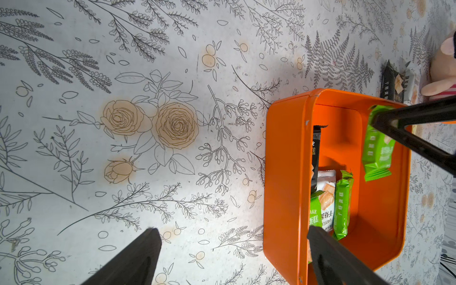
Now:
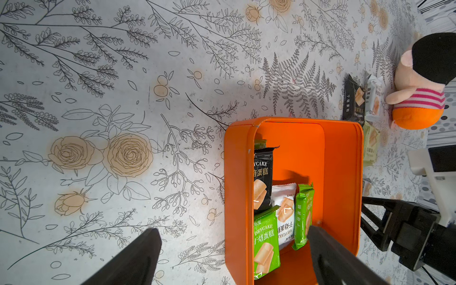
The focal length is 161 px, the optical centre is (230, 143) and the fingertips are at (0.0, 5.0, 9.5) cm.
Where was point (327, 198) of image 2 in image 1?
[364, 190]
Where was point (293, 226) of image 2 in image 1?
[333, 216]
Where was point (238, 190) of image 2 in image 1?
[285, 169]
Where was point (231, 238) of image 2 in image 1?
[271, 223]
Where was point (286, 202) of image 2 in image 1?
[328, 188]
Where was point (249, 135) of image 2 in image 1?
[307, 105]
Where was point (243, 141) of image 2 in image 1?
[296, 114]
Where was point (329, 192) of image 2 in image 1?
[366, 183]
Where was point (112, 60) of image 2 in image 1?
[164, 24]
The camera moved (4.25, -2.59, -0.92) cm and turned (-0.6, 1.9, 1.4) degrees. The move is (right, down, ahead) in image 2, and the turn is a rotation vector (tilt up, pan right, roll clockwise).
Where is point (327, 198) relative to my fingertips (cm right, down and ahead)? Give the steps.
Match in image 1: (364, 190)
Lens distortion: small
Corrected for the turn = (364, 190) rotated by (0.6, -1.9, -1.4) degrees = (356, 184)
Disparity in x = 356 - 327 = 29 px
Pixels from centre = 356 - 230 = 126 px
Depth = (focal length × move right - pixels from centre × move ahead) / disparity = (161 × 4.25 - 126 × (-0.92)) / 29 = (684.25 - (-115.92)) / 29 = 800.17 / 29 = 27.6 cm
Right of the camera ≈ 16.7 cm
Down from the camera ≈ 9.0 cm
Offset = (right, down, depth) - fingertips = (16.7, 9.0, 27.6) - (0.0, 5.0, 9.5) = (16.7, 4.0, 18.1) cm
Between the fingers? no
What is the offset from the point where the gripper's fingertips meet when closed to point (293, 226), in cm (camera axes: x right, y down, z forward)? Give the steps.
Match in image 1: (333, 216)
Lens distortion: small
Corrected for the turn = (333, 216) rotated by (0.6, -1.9, -1.4) degrees = (327, 210)
Disparity in x = 327 - 293 = 34 px
Pixels from centre = 327 - 230 = 97 px
Depth = (focal length × move right - pixels from centre × move ahead) / disparity = (161 × 4.25 - 97 × (-0.92)) / 34 = (684.25 - (-89.24)) / 34 = 773.49 / 34 = 22.7 cm
Right of the camera ≈ 8.9 cm
Down from the camera ≈ 11.1 cm
Offset = (right, down, depth) - fingertips = (8.9, 11.1, 22.7) - (0.0, 5.0, 9.5) = (8.9, 6.1, 13.2) cm
Between the fingers? no
